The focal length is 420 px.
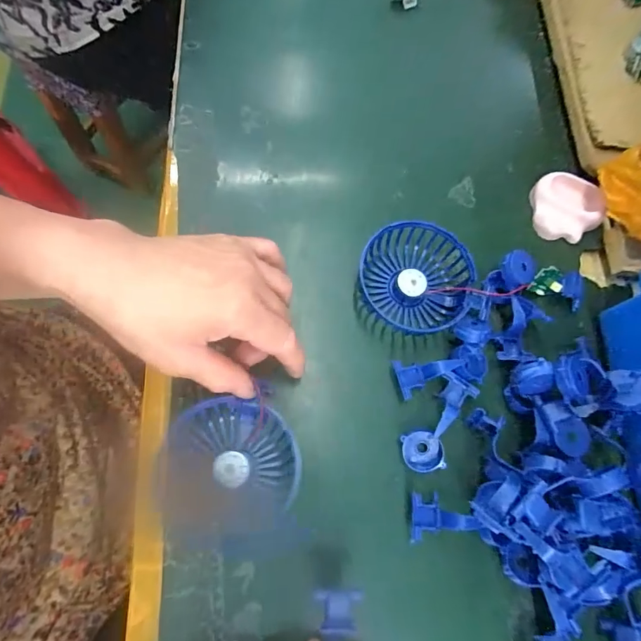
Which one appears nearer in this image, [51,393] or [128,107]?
[51,393]

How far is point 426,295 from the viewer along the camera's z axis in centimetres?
34.6

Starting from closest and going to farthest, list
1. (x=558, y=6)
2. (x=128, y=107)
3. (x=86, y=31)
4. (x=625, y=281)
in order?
(x=625, y=281), (x=558, y=6), (x=86, y=31), (x=128, y=107)

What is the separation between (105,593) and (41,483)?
0.412ft

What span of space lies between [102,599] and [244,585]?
0.487ft

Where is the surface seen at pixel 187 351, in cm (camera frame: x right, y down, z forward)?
(-7.7, 1.8, 24.3)

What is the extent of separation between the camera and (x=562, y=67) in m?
0.413

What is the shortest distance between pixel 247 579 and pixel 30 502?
0.493ft

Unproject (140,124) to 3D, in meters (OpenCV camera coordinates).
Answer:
(-0.440, -0.481, 1.029)

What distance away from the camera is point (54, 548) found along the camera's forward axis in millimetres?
297

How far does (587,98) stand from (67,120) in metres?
1.058

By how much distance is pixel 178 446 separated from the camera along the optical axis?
29.4 centimetres

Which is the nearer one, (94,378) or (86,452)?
(86,452)

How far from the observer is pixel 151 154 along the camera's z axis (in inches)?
42.78

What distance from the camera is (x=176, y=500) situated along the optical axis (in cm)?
28.9

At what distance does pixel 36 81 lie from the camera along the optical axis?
0.816m

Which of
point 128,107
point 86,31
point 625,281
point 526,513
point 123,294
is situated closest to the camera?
point 123,294

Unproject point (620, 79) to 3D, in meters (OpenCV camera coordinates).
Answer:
(0.287, -0.231, 0.402)

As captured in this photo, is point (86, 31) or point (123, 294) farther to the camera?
point (86, 31)

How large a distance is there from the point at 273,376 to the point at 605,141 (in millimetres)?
360

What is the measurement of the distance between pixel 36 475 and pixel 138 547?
3.32 inches

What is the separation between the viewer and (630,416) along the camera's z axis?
0.963 feet

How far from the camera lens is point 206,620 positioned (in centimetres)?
27.2
